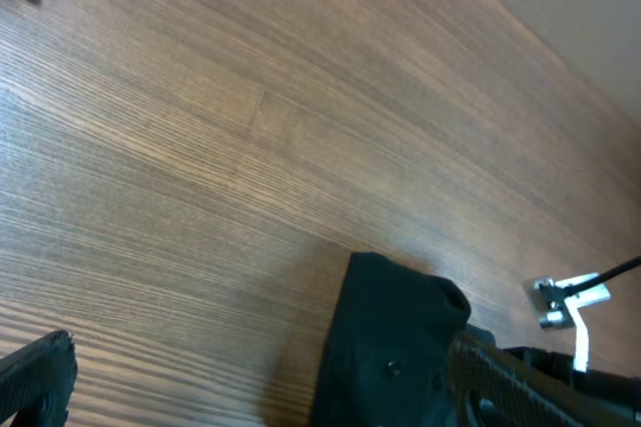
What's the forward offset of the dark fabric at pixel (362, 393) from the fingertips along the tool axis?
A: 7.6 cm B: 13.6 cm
B
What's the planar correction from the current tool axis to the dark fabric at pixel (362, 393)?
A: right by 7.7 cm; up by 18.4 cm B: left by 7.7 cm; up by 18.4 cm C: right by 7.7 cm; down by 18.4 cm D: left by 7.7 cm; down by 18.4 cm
C
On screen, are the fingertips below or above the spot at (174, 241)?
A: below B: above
A
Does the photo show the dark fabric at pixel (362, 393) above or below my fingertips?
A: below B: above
A
